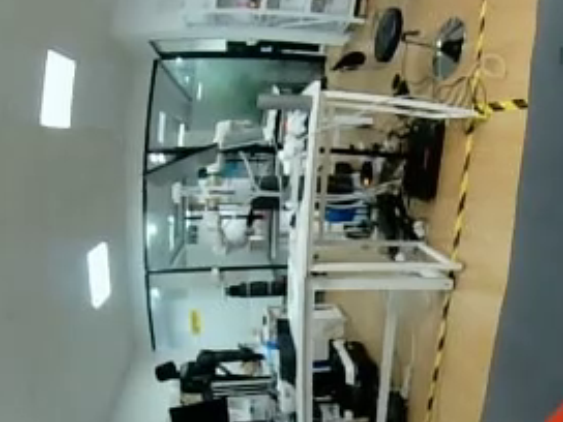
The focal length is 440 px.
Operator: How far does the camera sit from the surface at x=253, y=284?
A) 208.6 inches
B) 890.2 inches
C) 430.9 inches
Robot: A
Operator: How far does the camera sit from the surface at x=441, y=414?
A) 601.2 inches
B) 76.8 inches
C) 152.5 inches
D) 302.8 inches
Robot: B
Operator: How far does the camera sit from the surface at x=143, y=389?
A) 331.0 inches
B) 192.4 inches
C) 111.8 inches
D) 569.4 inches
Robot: B
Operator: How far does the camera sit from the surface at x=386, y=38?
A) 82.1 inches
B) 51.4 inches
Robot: A
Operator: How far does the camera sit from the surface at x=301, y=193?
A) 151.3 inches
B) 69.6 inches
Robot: B
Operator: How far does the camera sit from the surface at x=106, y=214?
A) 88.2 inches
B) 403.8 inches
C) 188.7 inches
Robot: C
